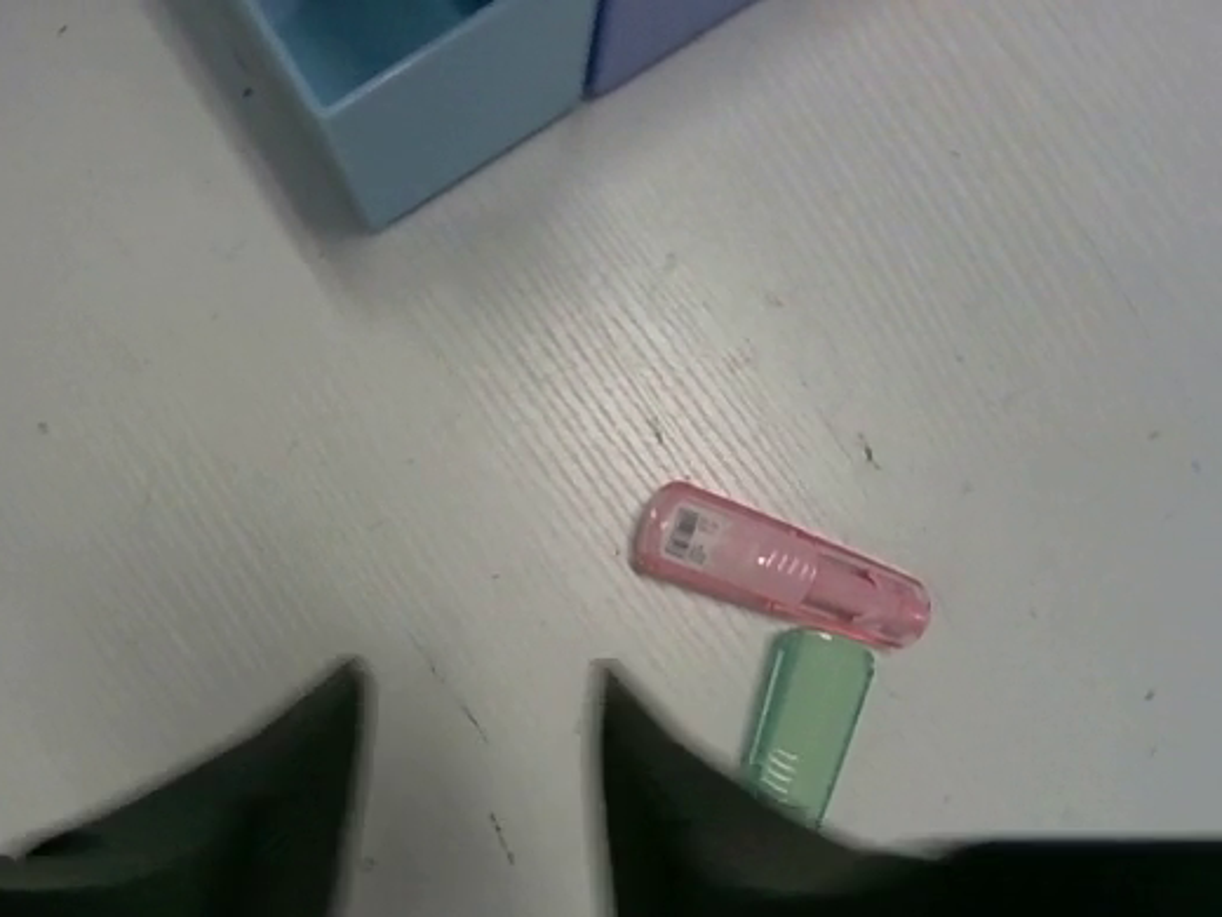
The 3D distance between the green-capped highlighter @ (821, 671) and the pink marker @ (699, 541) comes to 5.0 centimetres.
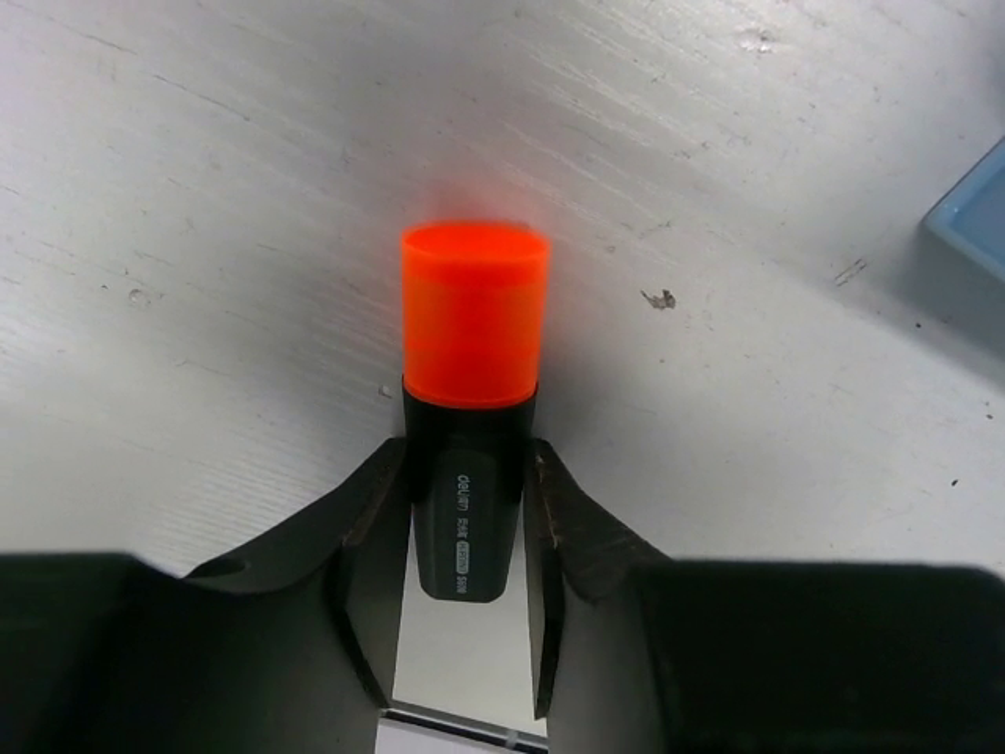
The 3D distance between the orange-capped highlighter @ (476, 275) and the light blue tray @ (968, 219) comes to 8.7 centimetres.
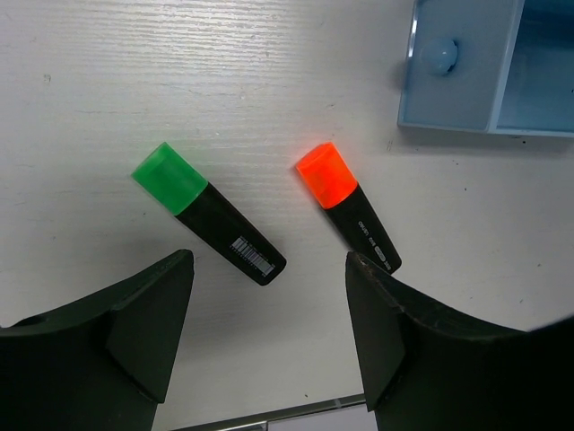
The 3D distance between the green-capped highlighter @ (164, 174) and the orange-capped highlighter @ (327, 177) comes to 9.2 centimetres.
